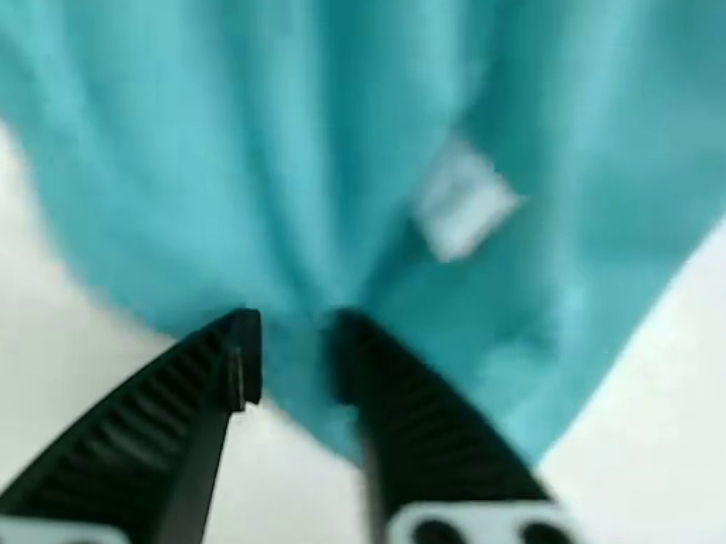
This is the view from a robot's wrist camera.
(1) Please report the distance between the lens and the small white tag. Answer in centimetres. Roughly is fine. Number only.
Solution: 13
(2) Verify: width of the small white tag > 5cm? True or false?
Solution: false
